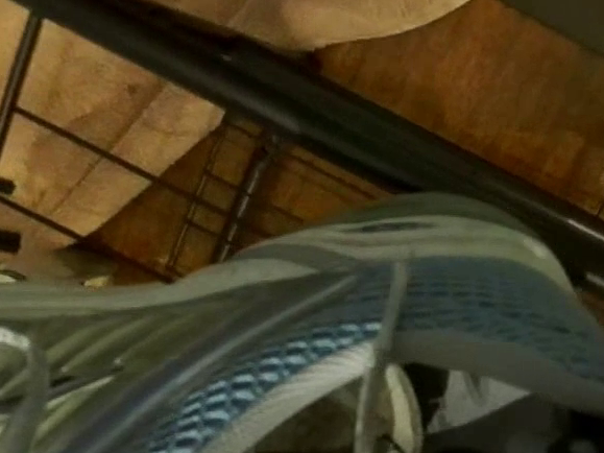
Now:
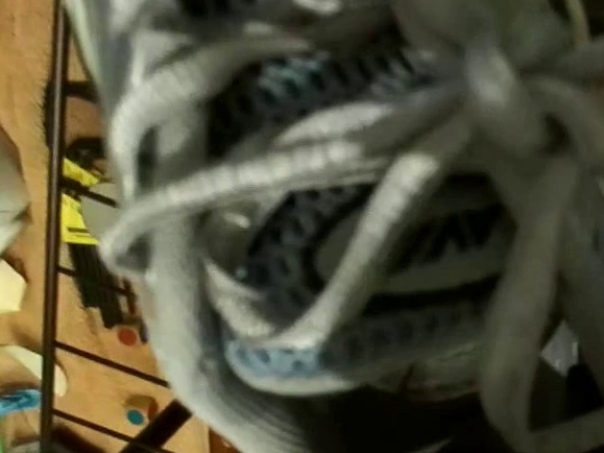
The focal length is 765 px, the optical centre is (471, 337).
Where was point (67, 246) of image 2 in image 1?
out of view
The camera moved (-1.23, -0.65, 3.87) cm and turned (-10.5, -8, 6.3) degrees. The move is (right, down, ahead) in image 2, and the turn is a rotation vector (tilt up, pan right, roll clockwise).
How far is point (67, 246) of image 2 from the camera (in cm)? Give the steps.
In image 1: out of view, so can't triangulate
Depth ≈ 60.0 cm
